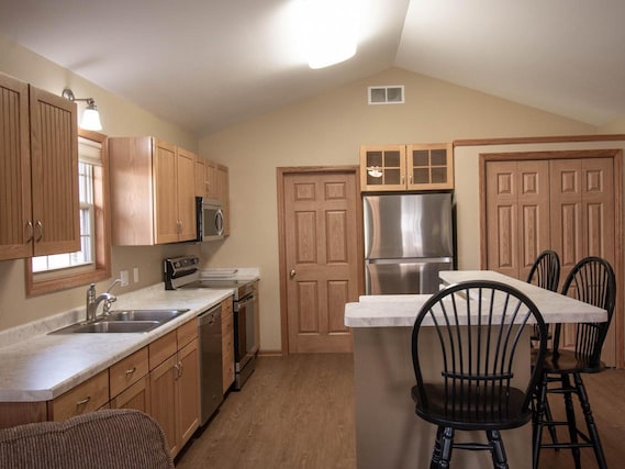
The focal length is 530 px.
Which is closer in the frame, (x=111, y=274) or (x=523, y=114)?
(x=111, y=274)

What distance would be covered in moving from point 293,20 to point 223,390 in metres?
2.67

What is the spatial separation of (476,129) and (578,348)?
3.11 m

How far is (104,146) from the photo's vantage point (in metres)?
3.51

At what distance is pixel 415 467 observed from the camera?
222 centimetres

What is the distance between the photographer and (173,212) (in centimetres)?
385

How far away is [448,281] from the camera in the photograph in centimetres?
326

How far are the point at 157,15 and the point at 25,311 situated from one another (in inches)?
64.9

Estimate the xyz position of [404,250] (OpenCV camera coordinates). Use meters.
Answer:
(0.85, 0.15, 4.86)

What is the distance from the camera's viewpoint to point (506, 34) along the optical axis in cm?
381

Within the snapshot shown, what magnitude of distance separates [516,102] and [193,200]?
336 cm

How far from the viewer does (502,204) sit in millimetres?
4831

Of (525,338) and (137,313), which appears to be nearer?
(525,338)

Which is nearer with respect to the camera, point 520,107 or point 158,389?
point 158,389

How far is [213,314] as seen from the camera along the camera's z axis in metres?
3.78

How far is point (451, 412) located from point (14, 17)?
2.49m

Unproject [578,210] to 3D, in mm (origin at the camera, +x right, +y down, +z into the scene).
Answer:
(2425, -220, 4786)

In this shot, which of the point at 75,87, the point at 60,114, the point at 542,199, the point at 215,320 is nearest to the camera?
the point at 60,114

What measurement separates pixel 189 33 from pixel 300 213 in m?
2.78

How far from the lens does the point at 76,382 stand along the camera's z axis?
193 centimetres

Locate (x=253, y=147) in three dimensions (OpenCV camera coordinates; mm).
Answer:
(-624, -915, 5620)

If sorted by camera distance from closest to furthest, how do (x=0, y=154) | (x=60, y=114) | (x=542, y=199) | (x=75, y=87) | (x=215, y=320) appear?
(x=0, y=154) → (x=60, y=114) → (x=75, y=87) → (x=215, y=320) → (x=542, y=199)

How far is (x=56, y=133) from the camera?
2.37 m
